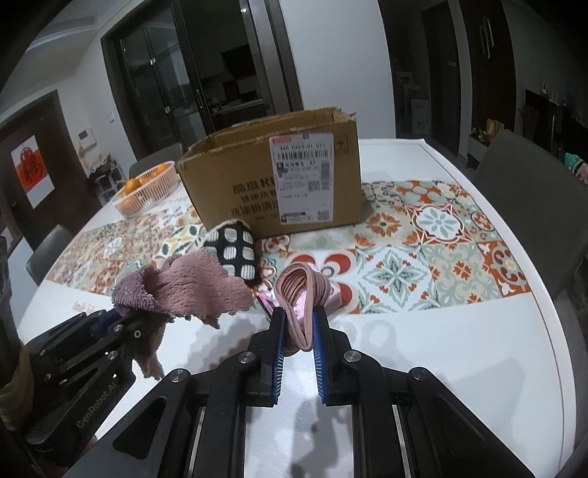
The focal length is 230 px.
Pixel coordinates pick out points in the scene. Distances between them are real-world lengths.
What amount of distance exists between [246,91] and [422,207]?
12.422 ft

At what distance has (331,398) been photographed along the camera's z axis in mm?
61

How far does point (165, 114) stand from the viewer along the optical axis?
138.9 cm

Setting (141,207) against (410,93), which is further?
(410,93)

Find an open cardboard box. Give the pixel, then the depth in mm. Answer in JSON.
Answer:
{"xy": [276, 180], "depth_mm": 268}

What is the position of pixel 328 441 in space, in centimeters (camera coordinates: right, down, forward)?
(2.5, 15.1, 13.5)

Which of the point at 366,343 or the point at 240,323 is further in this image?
the point at 240,323

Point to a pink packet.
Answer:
(331, 298)

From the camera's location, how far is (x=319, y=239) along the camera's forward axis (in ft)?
1.027

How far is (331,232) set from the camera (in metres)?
0.318

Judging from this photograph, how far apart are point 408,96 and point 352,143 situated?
355.9 centimetres

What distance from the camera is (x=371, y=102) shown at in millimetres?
1128

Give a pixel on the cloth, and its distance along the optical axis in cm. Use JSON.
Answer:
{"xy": [184, 291], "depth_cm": 12.9}

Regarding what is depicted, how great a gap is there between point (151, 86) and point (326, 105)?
4.759ft

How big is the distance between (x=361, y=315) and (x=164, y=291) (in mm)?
179

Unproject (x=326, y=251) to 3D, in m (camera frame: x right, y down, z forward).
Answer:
(0.038, -0.002, 0.292)

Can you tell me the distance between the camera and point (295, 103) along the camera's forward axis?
4.000ft

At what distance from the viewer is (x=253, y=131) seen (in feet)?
1.136

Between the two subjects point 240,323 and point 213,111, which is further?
point 213,111

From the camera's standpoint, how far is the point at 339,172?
10.33 inches
